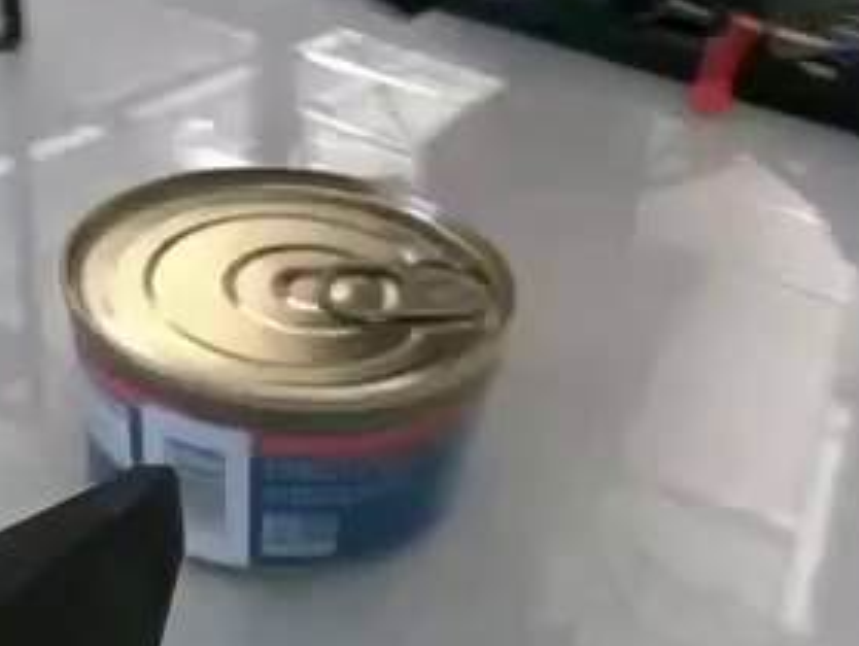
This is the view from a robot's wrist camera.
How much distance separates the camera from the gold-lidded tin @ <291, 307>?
approx. 7 inches
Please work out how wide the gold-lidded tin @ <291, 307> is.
approx. 3 inches
